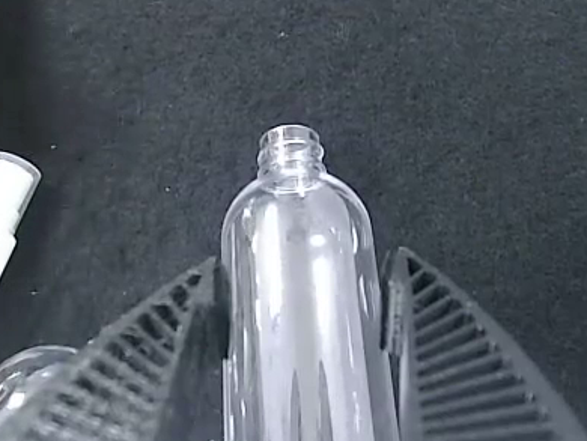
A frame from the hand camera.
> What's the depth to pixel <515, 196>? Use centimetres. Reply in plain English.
Measured from the camera, pixel <515, 196> is 20.6 centimetres away.
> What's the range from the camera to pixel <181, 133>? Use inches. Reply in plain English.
In camera coordinates, pixel <181, 133> has a depth of 9.2 inches.
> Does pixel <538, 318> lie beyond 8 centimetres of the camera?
yes
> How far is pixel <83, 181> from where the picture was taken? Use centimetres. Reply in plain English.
In camera coordinates, pixel <83, 181> has a depth of 23.2 centimetres.
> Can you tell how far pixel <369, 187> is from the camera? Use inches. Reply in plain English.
Pixel <369, 187> is at a depth of 8.5 inches.
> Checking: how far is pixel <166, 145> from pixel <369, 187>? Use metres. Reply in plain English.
The vector from pixel <166, 145> to pixel <369, 187> has a length of 0.072 metres.
